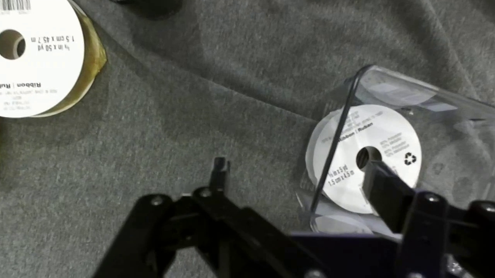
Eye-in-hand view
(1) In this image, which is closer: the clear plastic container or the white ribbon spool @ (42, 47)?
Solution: white ribbon spool
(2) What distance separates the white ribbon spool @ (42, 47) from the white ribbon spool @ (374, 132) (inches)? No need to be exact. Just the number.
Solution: 10
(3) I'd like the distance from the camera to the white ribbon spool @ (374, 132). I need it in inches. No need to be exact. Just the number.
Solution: 8
